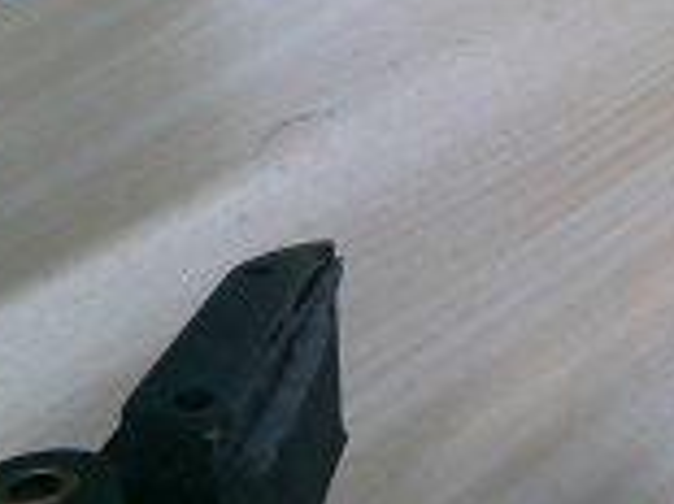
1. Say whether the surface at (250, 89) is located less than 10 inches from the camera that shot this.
Yes
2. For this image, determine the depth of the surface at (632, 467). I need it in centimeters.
12.3
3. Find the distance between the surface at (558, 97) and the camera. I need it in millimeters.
146
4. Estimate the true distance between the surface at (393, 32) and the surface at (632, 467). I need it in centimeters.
7.6
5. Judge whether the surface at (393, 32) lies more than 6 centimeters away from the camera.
Yes
